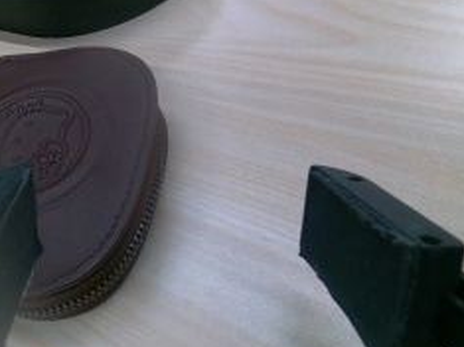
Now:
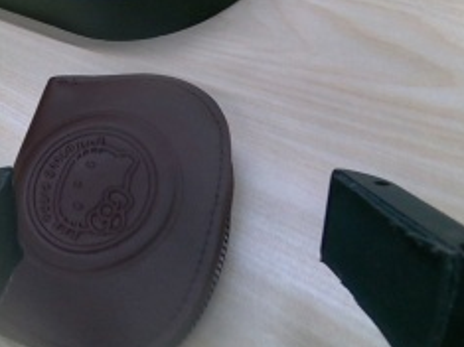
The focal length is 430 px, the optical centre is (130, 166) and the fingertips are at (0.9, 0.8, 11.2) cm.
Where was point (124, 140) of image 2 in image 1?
[61, 100]
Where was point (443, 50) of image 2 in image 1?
[347, 17]
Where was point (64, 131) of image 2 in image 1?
[5, 98]
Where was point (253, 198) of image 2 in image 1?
[187, 151]
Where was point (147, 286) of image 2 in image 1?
[78, 218]
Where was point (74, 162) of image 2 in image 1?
[13, 123]
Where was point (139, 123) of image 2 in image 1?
[74, 84]
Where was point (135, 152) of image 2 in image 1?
[70, 108]
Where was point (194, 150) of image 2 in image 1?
[124, 101]
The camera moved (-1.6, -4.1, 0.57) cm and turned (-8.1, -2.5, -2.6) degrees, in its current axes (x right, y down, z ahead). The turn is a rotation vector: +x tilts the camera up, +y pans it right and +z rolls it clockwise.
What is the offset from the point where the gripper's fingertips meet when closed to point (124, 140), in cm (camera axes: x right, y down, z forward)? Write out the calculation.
Match in image 1: (61, 100)
Lens distortion: small
With the camera's turn undone = (61, 100) rotated by (8.1, 2.5, 2.6) degrees = (83, 34)
Parallax in y = 34 - 140 = -106 px
Pixels from centre = 34 - 166 = -132 px
Depth = (focal length * move down - pixels from centre * move ahead) / parallax = (430 * (-4.1) - (-132) * 0.57) / (-106) = (-1763 - (-75.24)) / (-106) = -1687.76 / (-106) = 15.9 cm
Right of the camera = (x - centre x) * depth / focal length = (124 - 130) * 15.9 / 430 = -0.2 cm
Down from the camera = (y - centre y) * depth / focal length = (140 - 166) * 15.9 / 430 = -1.0 cm
Offset = (right, down, depth) - fingertips = (-0.2, -1.0, 15.9) - (0.9, 0.8, 11.2) = (-1.1, -1.8, 4.7) cm
Would closing now pinch that exact spot? no
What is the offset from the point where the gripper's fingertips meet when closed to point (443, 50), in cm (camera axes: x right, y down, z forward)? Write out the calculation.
Match in image 1: (347, 17)
Lens distortion: small
With the camera's turn undone = (347, 17) rotated by (8.1, 2.5, 2.6) degrees = (394, -48)
Parallax in y = -48 - 50 = -98 px
Pixels from centre = -48 - 166 = -214 px
Depth = (focal length * move down - pixels from centre * move ahead) / parallax = (430 * (-4.1) - (-214) * 0.57) / (-98) = (-1763 - (-121.98)) / (-98) = -1641.02 / (-98) = 16.7 cm
Right of the camera ≈ 12.3 cm
Down from the camera ≈ -4.6 cm
Offset = (right, down, depth) - fingertips = (12.3, -4.6, 16.7) - (0.9, 0.8, 11.2) = (11.4, -5.4, 5.5) cm
Would closing now pinch that exact spot? no
